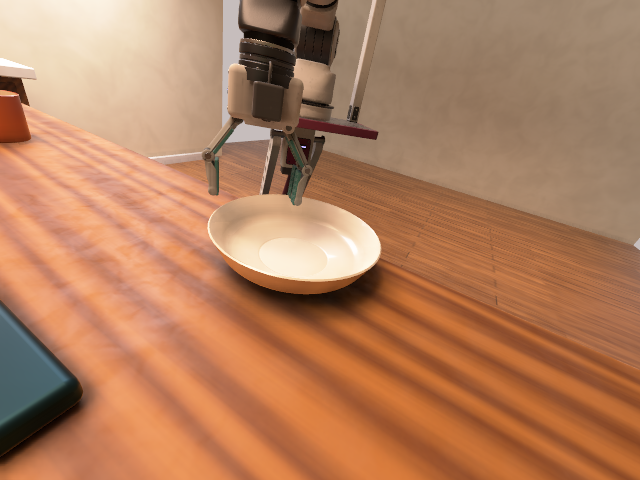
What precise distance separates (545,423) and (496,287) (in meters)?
2.413

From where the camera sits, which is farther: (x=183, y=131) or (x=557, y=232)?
(x=557, y=232)

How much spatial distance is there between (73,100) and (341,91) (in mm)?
4349

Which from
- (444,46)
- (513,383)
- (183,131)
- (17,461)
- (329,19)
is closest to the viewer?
(17,461)

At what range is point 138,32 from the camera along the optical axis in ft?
8.675

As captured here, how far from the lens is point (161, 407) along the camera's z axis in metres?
0.204

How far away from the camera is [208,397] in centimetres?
21.6

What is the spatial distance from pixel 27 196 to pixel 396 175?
5298 millimetres

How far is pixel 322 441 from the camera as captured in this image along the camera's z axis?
204mm

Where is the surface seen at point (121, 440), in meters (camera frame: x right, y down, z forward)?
(-0.135, 0.136, 0.182)

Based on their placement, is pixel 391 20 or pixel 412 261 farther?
pixel 391 20

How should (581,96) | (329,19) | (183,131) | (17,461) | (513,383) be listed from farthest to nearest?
1. (581,96)
2. (183,131)
3. (329,19)
4. (513,383)
5. (17,461)

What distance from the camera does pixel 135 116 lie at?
114.39 inches

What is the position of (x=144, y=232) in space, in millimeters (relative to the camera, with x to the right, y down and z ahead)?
(-259, -11, 395)

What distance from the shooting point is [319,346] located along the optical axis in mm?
279

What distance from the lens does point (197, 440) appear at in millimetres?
190

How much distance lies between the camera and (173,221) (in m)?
0.437

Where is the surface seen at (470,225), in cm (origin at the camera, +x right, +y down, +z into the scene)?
(197.2, -19.0, 350.8)

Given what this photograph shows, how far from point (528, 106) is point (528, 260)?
2781mm

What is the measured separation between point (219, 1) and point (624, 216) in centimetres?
639.1

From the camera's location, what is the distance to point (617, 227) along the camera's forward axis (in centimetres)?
413.6

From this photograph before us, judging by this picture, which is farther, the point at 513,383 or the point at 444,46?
the point at 444,46

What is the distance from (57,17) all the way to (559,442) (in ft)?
11.790
